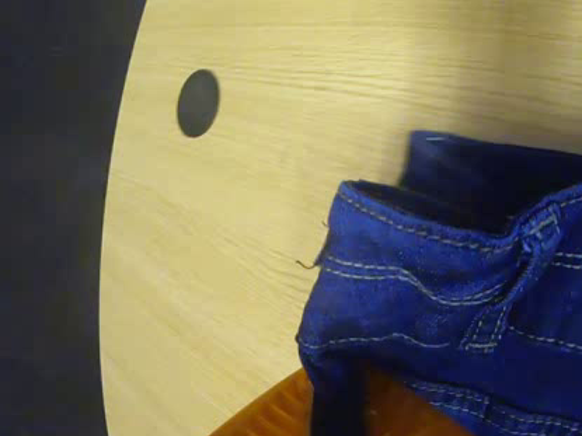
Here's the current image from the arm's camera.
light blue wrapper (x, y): light blue wrapper not found
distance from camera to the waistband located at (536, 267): 13.8 centimeters
